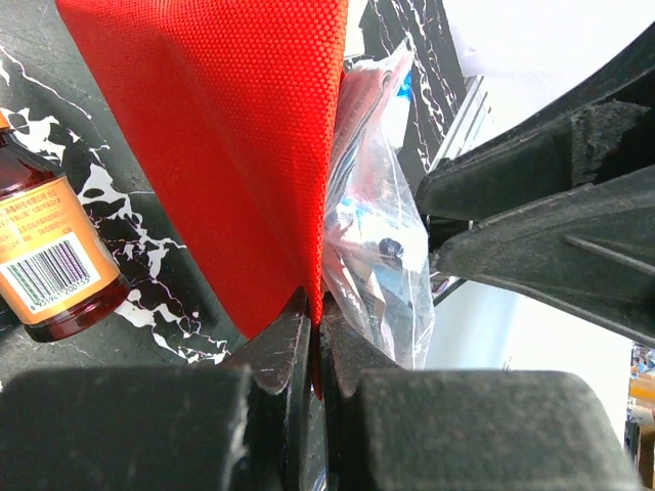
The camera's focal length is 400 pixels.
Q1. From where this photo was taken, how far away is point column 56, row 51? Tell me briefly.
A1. Estimated at 18.9 cm.

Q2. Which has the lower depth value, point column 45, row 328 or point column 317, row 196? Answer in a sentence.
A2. Pretty sure it's point column 317, row 196.

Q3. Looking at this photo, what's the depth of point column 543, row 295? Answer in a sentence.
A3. It's about 12.5 cm away.

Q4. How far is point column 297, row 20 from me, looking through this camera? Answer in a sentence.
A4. I'd say 8.3 cm.

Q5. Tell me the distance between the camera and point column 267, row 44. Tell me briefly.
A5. About 8.8 cm.

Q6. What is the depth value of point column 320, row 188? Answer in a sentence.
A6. That's 9.8 cm.

